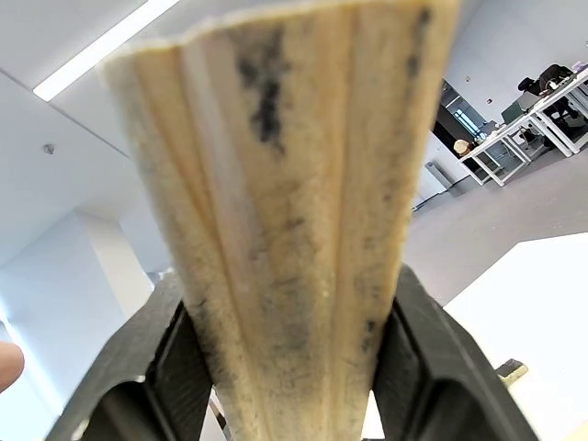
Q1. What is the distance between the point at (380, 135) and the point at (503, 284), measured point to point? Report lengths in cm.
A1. Roughly 66.6 centimetres in a straight line.

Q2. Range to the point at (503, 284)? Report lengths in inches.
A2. Depth: 22.1 inches.

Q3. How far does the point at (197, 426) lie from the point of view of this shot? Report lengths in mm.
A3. Maybe 66 millimetres.

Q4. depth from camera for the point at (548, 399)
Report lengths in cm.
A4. Close to 30.2 centimetres.

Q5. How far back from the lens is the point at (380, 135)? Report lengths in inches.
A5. Maybe 1.9 inches.

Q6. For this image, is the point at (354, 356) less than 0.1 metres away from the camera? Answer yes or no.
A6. yes

